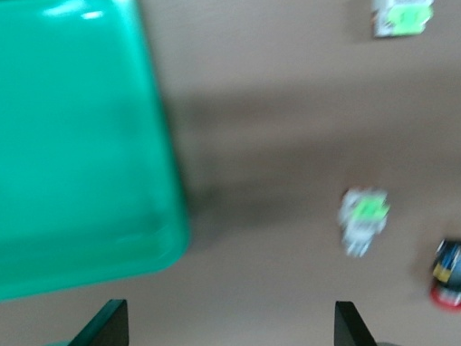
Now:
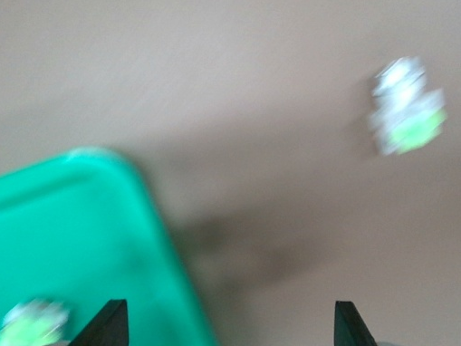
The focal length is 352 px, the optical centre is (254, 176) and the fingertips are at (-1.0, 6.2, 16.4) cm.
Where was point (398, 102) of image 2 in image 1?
out of view
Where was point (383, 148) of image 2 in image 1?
[380, 28]
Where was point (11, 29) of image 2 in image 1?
out of view
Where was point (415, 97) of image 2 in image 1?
out of view
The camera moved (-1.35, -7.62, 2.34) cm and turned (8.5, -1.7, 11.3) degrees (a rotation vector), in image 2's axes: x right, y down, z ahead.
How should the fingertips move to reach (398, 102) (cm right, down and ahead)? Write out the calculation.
In image 1: out of view, so can't triangulate
Estimated depth ≈ 28.2 cm
Right of the camera = (x - centre x) × depth / focal length = (398 - 254) × 28.2 / 352 = 11.5 cm
Down from the camera = (y - centre y) × depth / focal length = (102 - 176) × 28.2 / 352 = -5.9 cm
Offset = (right, down, depth) - fingertips = (11.5, -5.9, 28.2) - (-1.0, 6.2, 16.4) = (12.5, -12.1, 11.8) cm
Is that point where the fingertips would close? no
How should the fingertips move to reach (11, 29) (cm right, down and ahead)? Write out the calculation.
In image 1: out of view, so can't triangulate
Estimated depth ≈ 23.8 cm
Right of the camera ≈ -16.6 cm
Down from the camera ≈ -10.0 cm
Offset = (right, down, depth) - fingertips = (-16.6, -10.0, 23.8) - (-1.0, 6.2, 16.4) = (-15.6, -16.2, 7.4) cm
Is that point where the fingertips would close? no
